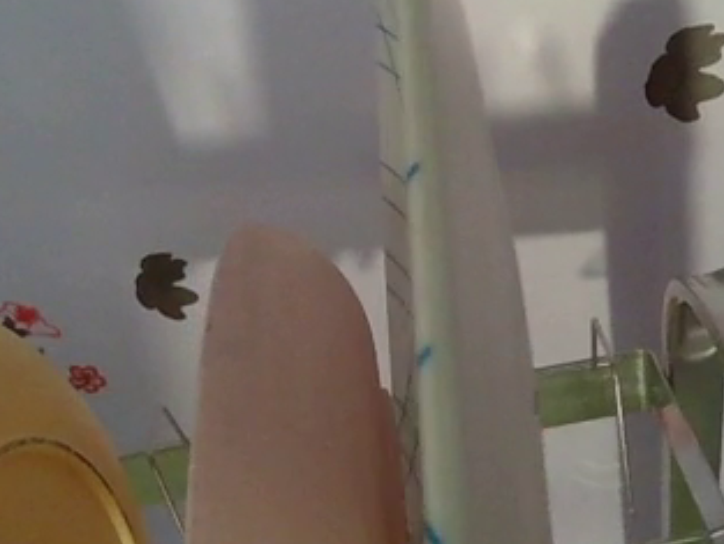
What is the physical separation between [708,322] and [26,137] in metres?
0.315

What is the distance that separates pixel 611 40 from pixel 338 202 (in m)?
0.142

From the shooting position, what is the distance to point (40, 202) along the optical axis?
1.452 ft

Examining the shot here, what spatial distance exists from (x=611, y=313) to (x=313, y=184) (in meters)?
0.159

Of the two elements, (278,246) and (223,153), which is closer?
(278,246)

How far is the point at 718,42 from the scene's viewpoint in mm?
348

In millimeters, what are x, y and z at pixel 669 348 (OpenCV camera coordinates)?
(103, 26, 296)

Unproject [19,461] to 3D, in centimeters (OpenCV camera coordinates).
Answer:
(-7.3, 4.0, 19.8)

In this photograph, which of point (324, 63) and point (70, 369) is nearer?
point (324, 63)

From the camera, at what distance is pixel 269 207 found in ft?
1.400

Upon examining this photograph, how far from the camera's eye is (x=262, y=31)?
0.374m

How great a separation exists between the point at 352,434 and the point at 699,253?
317mm

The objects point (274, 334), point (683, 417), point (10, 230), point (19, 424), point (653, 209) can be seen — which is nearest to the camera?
point (274, 334)

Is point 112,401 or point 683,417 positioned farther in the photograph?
point 112,401

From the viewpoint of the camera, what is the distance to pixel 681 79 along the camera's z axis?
360mm

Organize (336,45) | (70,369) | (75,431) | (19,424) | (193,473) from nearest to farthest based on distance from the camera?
(193,473), (19,424), (75,431), (336,45), (70,369)

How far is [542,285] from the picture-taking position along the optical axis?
43.3cm

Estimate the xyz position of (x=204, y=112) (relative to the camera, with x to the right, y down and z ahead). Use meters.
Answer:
(-0.068, -0.070, 0.401)

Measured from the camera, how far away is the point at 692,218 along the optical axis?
0.399 meters

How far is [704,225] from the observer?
40.0 centimetres

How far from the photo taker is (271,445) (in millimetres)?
128

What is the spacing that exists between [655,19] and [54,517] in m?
0.278
